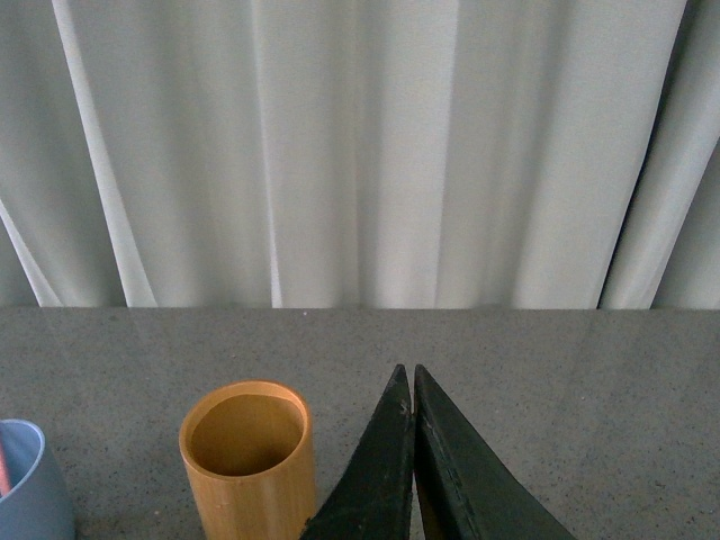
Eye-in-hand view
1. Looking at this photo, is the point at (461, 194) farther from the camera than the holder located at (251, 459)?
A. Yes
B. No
A
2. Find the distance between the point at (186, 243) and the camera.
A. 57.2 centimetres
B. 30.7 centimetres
A
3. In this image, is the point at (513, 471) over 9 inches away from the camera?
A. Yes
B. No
A
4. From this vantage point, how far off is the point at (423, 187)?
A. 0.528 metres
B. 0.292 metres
A
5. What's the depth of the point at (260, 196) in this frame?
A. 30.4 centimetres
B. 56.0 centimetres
B
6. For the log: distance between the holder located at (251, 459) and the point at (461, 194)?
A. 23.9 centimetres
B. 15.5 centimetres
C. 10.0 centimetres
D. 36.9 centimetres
D
